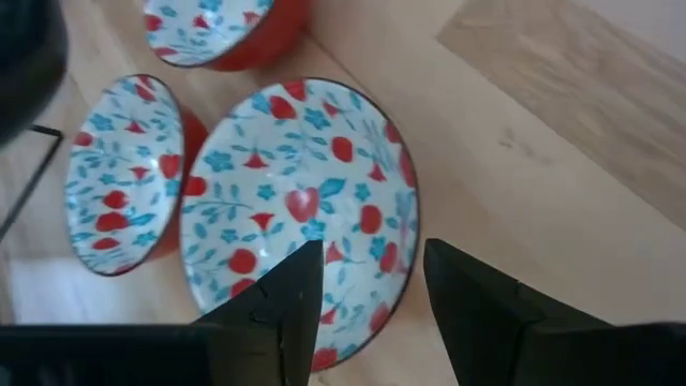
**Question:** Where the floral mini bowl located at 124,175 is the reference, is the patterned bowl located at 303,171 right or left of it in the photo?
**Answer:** right

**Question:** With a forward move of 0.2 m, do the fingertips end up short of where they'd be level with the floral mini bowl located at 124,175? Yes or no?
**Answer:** no

